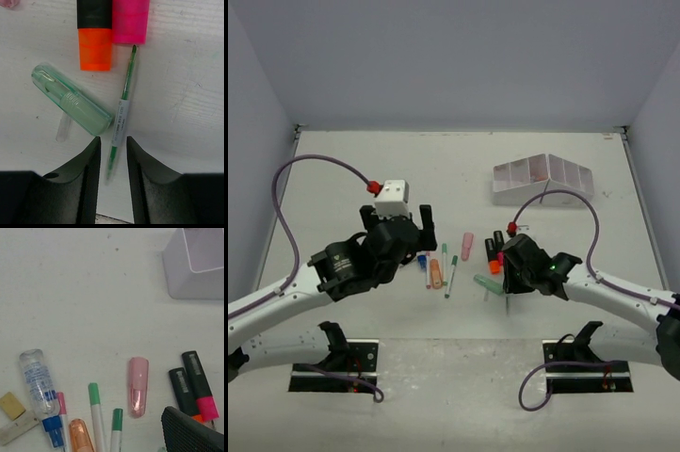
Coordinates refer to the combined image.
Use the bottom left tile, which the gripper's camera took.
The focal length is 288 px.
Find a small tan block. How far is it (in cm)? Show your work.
Location: (10, 405)
Edges: (2, 396), (19, 416)
Size in the image = sqrt((19 - 2)^2 + (416 - 396)^2) = 26 px
Actual size: about 3.4 cm
Depth = focal length * actual size / size in the image = 288 * 3.4 / 26 = 37.7 cm
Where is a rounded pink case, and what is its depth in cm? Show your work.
Location: (137, 386)
Edges: (135, 417), (138, 357)
Size in the image = sqrt((138 - 135)^2 + (417 - 357)^2) = 60 px
Actual size: about 8.5 cm
Depth = focal length * actual size / size in the image = 288 * 8.5 / 60 = 40.8 cm
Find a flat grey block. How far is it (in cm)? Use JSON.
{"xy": [16, 427], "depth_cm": 36.0}
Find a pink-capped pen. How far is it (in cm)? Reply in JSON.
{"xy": [66, 442], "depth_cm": 36.7}
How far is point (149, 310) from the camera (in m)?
0.45
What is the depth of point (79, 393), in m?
0.40
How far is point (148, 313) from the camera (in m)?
0.45
